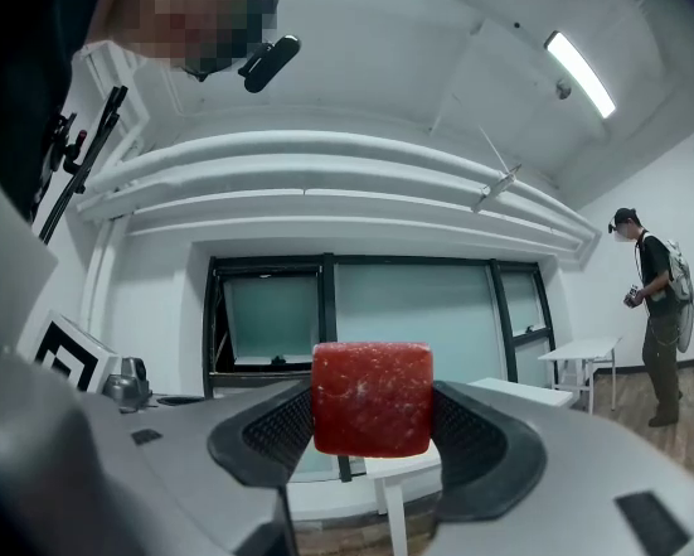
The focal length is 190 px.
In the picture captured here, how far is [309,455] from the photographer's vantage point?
107.3cm

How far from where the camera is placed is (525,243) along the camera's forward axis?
150.4cm

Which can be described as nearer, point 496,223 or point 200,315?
point 200,315

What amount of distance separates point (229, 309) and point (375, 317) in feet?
3.88

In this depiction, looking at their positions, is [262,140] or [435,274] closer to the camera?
[262,140]

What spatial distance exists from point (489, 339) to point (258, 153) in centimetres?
225.9

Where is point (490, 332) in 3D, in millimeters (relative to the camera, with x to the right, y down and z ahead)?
(1401, 519, 1519)

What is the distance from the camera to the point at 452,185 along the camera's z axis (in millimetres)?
1064

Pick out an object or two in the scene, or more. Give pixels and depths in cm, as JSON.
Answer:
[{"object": "meat", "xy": [372, 396], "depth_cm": 8.0}]

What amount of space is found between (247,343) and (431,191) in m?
1.76

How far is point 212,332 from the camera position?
121.5cm

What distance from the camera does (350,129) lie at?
1543 millimetres

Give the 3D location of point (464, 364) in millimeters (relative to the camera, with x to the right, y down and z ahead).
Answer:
(1027, 765, 1396)

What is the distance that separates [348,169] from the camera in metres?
0.98

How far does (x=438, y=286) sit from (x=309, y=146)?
144.8cm

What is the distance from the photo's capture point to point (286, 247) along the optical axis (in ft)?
4.34

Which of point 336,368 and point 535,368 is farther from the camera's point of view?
point 535,368

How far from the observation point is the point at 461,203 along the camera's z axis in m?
1.18
